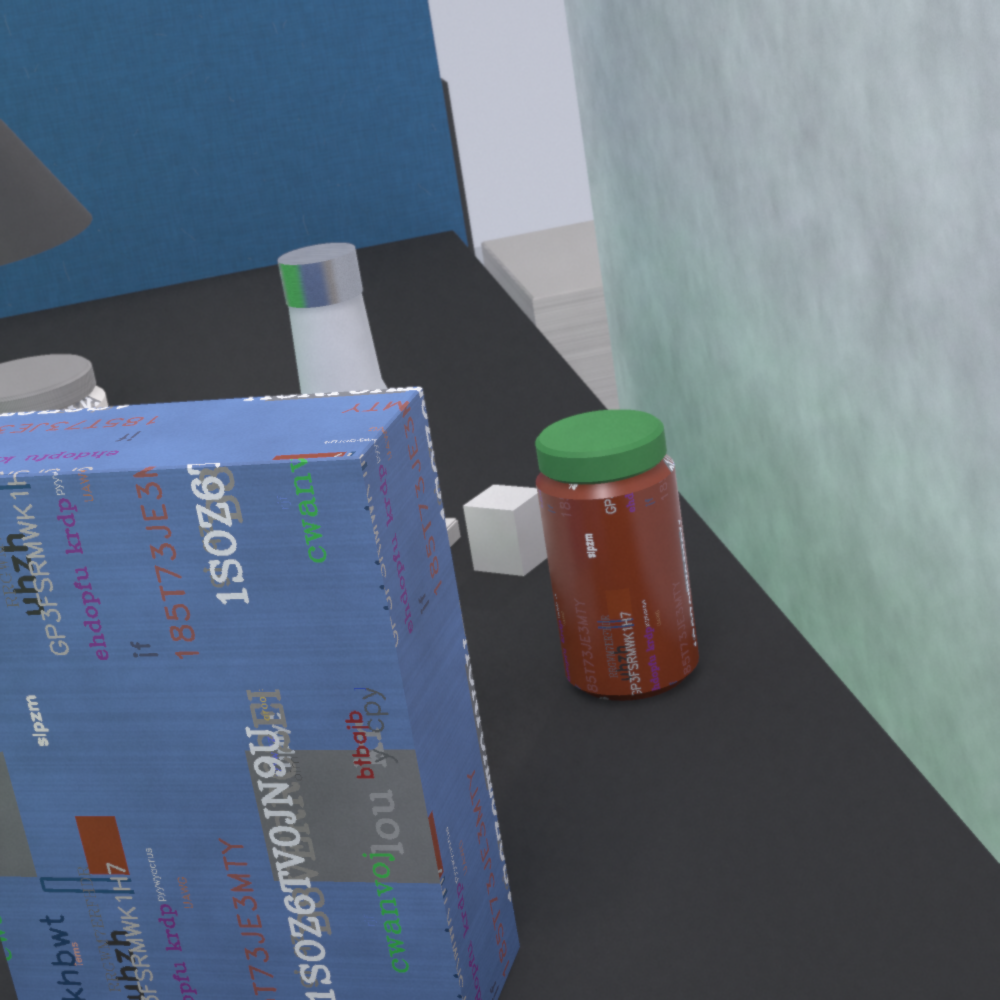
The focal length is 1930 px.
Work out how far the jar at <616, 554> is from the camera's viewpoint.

approx. 33 in

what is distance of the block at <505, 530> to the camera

approx. 40 in

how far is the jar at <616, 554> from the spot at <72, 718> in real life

approx. 11 in

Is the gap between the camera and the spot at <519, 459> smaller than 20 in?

no

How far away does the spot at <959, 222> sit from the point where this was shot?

approx. 38 in

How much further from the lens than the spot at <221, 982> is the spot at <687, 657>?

approx. 8 in

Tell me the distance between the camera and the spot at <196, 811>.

approx. 25 in

